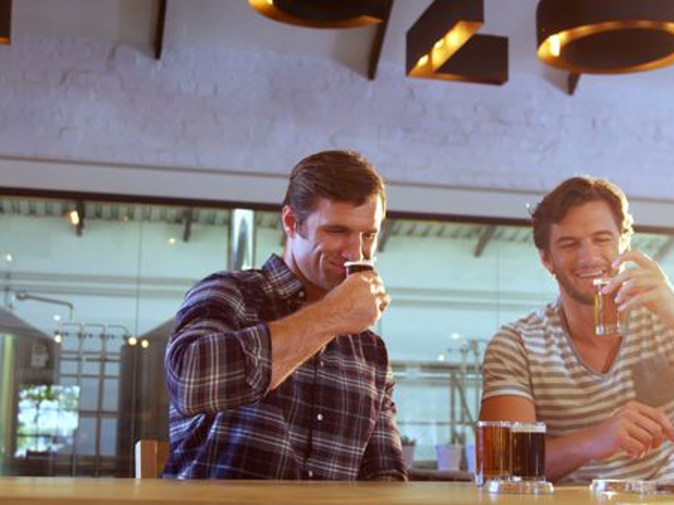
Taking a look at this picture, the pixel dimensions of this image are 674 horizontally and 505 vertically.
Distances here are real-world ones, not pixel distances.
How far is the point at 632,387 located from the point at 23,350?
3.43 meters

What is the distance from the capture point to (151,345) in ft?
17.0

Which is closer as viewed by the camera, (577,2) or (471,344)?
(577,2)

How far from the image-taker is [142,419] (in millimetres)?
5119

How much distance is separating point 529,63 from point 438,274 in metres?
1.10

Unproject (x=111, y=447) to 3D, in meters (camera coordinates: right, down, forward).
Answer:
(-1.01, 0.87, 5.07)

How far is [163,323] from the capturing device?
17.0ft

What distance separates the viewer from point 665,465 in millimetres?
2258

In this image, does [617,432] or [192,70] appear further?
[192,70]

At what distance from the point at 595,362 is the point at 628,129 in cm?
336

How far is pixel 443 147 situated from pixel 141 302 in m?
1.57

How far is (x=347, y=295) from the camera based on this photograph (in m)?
2.04

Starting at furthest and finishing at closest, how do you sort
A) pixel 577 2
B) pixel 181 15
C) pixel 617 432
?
pixel 181 15 → pixel 577 2 → pixel 617 432

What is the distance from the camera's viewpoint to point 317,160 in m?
2.37

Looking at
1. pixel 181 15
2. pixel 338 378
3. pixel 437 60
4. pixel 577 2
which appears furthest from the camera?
pixel 181 15

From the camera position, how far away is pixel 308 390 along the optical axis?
2276 millimetres

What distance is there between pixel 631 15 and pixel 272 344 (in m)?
1.33

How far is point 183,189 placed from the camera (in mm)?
5071

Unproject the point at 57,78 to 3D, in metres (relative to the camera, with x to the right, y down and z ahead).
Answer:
(-1.24, -0.77, 5.05)

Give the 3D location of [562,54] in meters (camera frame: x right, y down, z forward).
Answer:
(0.60, -0.53, 3.01)

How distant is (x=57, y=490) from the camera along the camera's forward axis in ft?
4.19

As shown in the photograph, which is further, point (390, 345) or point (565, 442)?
point (390, 345)

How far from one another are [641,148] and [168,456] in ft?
12.2
